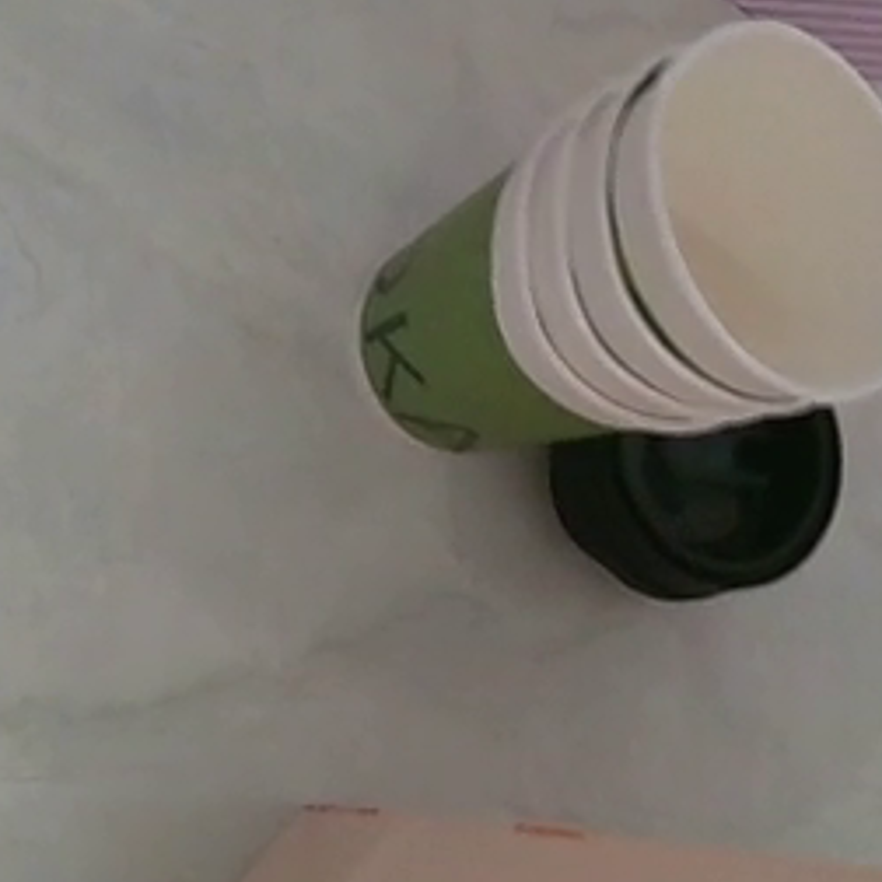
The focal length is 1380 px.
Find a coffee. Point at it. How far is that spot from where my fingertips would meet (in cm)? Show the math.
Where the fingertips would meet: pixel (499, 828), depth: about 9.3 cm
Coffee: pixel (701, 502), depth: about 43.5 cm
Ahead = object depth - fingertip depth = 43.5 - 9.3 = 34.2 cm
Right of the fingertips: about 6.7 cm
Down from the fingertips: about 2.6 cm
Distance = sqrt(ahead^2 + right^2 + down^2) = sqrt(34.2^2 + 6.7^2 + 2.6^2) = 34.9 cm
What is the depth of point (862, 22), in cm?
54.4
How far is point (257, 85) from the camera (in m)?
0.418
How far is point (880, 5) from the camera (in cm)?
53.4
